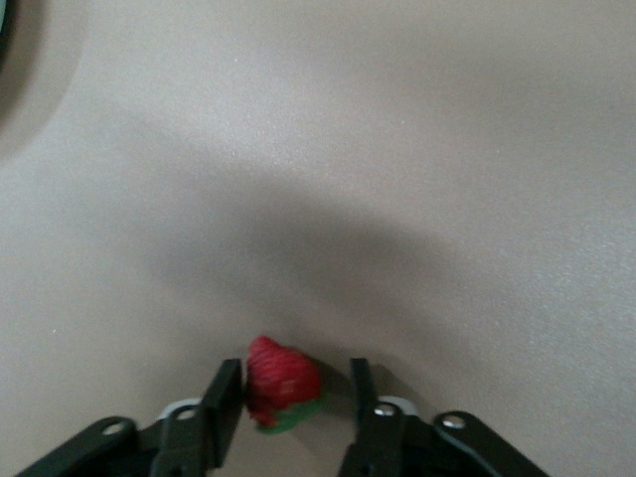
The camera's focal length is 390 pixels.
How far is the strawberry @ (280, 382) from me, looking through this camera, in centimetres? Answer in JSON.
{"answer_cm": 14.1}
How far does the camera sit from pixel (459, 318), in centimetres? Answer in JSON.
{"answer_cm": 14.6}
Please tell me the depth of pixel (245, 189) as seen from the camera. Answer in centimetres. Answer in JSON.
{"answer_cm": 18.2}
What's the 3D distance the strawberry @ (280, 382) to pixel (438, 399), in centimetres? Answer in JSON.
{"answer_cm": 6.0}
